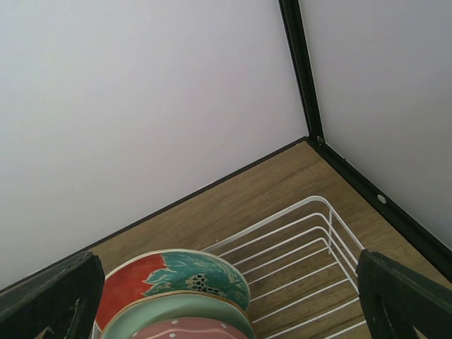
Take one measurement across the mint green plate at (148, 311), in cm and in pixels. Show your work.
True size ≈ 15.2 cm
Edges: (116, 314), (245, 314)
Apparent size = 245 - 116 = 129 px
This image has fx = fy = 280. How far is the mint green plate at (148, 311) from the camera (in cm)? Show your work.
Distance = focal length * true size / apparent size = 280 * 15.2 / 129 = 33.0 cm
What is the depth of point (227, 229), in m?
0.60
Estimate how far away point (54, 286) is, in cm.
7.0
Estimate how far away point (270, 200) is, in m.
0.61
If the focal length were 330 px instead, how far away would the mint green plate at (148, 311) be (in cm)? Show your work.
Distance = focal length * true size / apparent size = 330 * 15.2 / 129 = 38.9 cm
